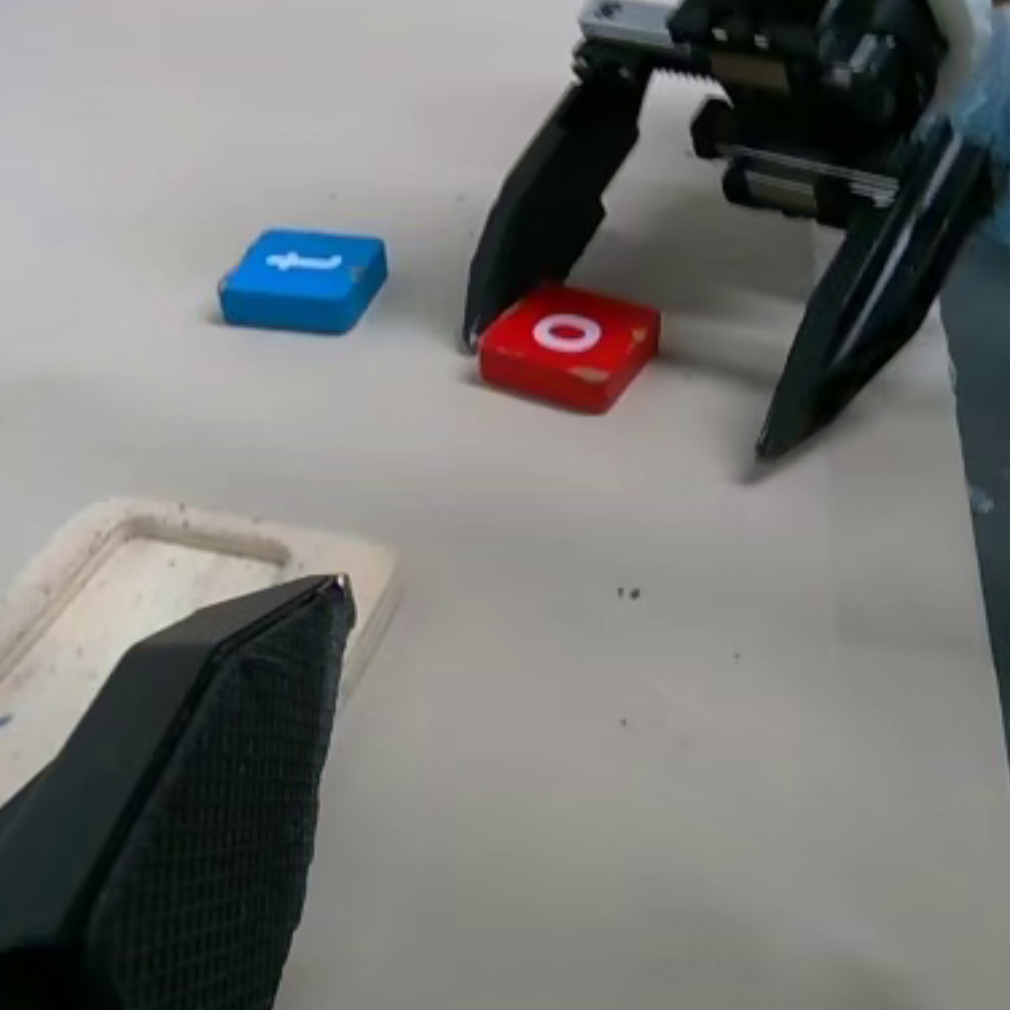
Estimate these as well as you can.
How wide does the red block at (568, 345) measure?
About 3.5 cm.
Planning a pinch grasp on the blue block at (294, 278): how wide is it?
I'd estimate 3.4 cm.
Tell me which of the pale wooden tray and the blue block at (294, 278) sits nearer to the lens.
The closer one is the pale wooden tray.
